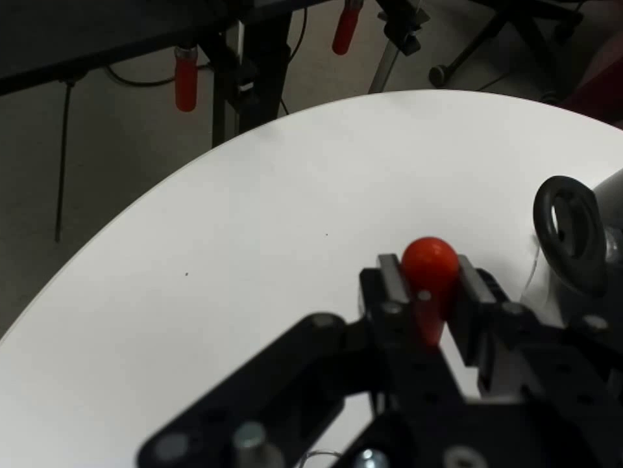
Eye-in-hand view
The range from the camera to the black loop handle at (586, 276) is 11.1 inches.
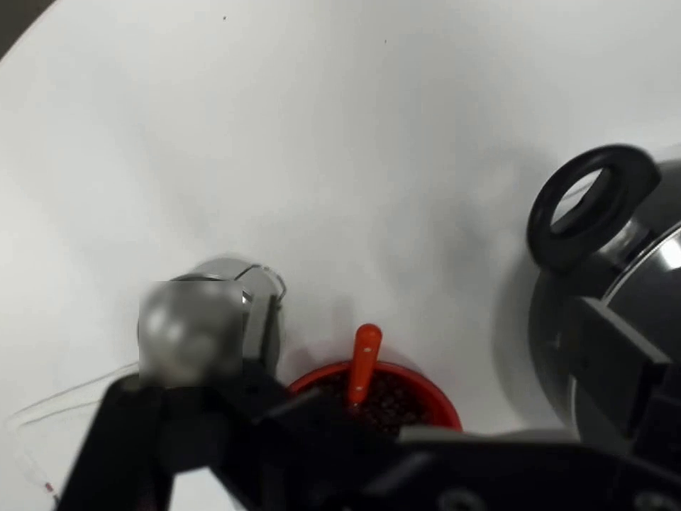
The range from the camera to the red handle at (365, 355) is 13.7 inches.
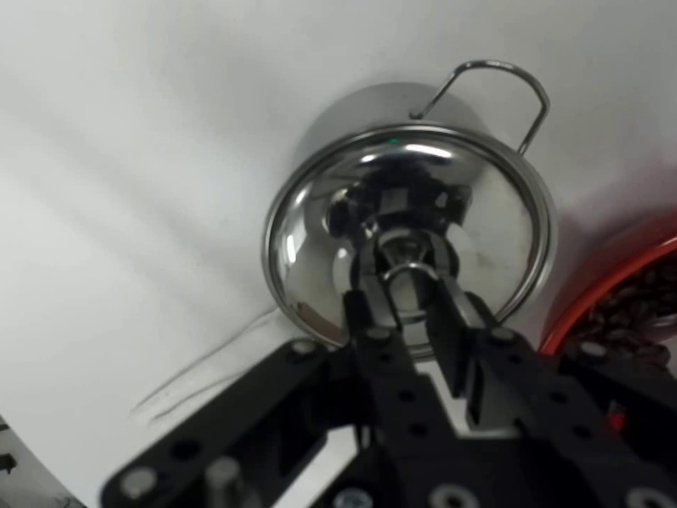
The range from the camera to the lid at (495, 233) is 7.4 inches.
